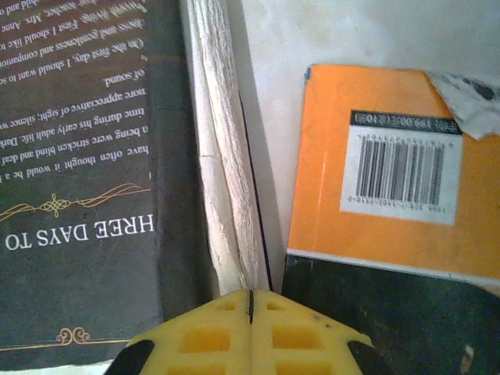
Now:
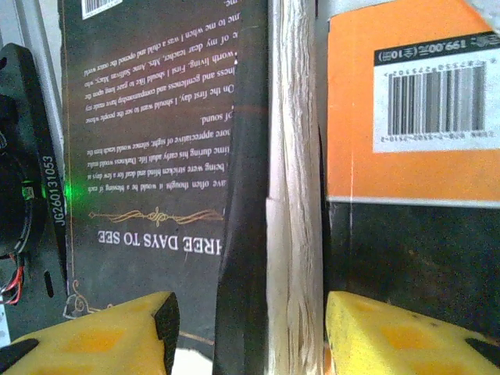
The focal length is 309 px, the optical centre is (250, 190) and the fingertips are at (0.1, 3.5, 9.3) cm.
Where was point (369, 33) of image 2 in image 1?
[348, 91]
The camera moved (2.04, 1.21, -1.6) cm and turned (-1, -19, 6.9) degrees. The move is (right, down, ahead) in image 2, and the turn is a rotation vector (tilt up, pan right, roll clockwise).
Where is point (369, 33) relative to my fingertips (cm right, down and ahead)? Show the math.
In image 1: (348, 91)
Lens distortion: small
Without the rotation = (348, 91) rotated by (1, 19, -6.9) degrees = (464, 47)
Disparity in x = 464 − 369 = 95 px
Pixels from centre = 464 − 250 = 214 px
Depth = (focal length × move right − pixels from centre × move ahead) ÷ disparity = (309 × 2.04 − 214 × (-1.6)) ÷ 95 = (630.36 − (-342.4)) ÷ 95 = 972.76 ÷ 95 = 10.2 cm
Right of the camera = (x − centre x) × depth ÷ focal length = (369 − 250) × 10.2 ÷ 309 = 3.9 cm
Down from the camera = (y − centre y) × depth ÷ focal length = (33 − 190) × 10.2 ÷ 309 = -5.2 cm
From the fingertips = (right, down, depth) − fingertips = (3.9, -5.2, 10.2) − (0.1, 3.5, 9.3) = (3.8, -8.7, 0.9) cm
Between the fingers? no
